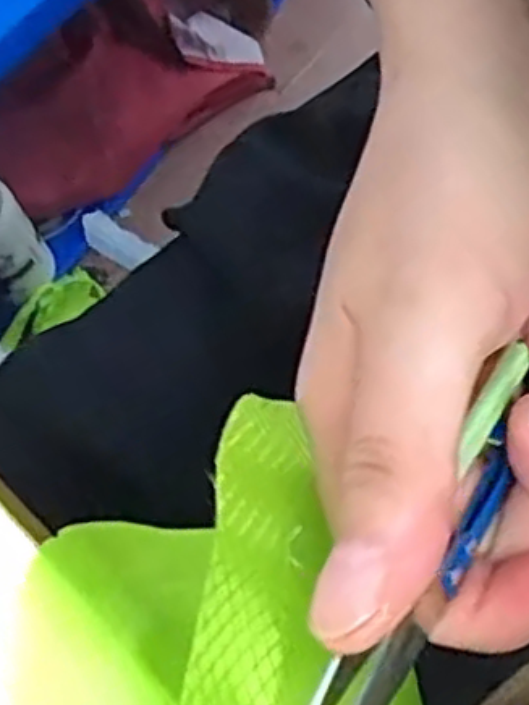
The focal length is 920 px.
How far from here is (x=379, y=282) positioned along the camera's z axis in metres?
0.173

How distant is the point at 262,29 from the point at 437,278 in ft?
3.000

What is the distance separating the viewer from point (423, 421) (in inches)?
6.43

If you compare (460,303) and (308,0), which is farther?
(308,0)

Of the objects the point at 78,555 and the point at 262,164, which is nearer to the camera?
the point at 78,555

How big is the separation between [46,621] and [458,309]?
0.384 feet

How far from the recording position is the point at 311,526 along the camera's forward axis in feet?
0.660

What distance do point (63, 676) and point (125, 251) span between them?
0.807 meters

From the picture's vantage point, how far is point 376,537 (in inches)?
6.38

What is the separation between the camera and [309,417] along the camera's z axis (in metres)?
0.199

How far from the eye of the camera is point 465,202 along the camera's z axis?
0.553 ft

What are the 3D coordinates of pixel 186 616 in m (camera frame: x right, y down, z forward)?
(-0.017, 0.060, 0.229)

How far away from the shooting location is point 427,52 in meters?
0.196

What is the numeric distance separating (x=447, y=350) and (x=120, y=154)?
2.761 ft

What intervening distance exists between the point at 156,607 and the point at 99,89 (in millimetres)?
770

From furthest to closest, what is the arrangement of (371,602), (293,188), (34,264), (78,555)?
(34,264)
(293,188)
(78,555)
(371,602)

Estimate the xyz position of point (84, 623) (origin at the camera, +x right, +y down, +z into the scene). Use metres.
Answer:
(-0.039, 0.058, 0.219)

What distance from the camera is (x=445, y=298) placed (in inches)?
6.50

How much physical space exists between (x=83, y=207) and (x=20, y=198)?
70 millimetres

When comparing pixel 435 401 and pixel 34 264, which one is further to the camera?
pixel 34 264

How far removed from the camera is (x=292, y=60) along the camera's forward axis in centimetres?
102.3

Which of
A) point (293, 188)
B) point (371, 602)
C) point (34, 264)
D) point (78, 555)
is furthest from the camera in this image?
point (34, 264)

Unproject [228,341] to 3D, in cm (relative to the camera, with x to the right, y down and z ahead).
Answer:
(-1.5, -0.6, 39.8)
